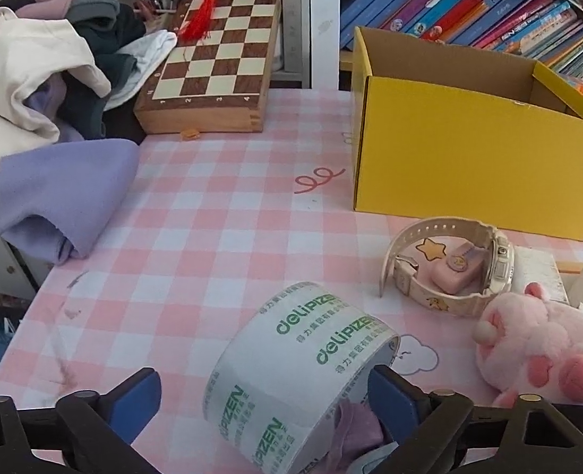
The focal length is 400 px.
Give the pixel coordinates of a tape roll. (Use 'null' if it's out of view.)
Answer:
(297,380)
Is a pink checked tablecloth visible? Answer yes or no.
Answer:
Yes
